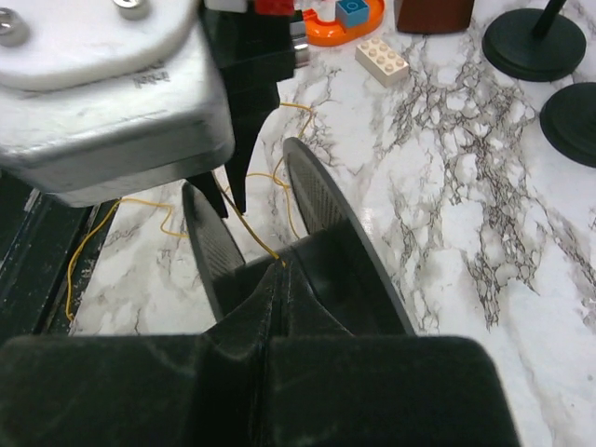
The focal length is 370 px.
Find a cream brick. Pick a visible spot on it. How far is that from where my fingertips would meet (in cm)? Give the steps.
Where the fingertips would meet: pixel (285, 273), depth ≈ 14.9 cm
Cream brick: pixel (382, 60), depth ≈ 43.0 cm
Forward = object depth - fingertip depth = 43.0 - 14.9 = 28.1 cm
Right of the fingertips ≈ 10.3 cm
Down from the fingertips ≈ -21.4 cm
Total distance = √(forward² + right² + down²) = √(28.1² + 10.3² + (-21.4)²) = 36.8 cm
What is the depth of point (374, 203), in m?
0.37
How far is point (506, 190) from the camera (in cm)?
37.0
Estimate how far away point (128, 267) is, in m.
0.36
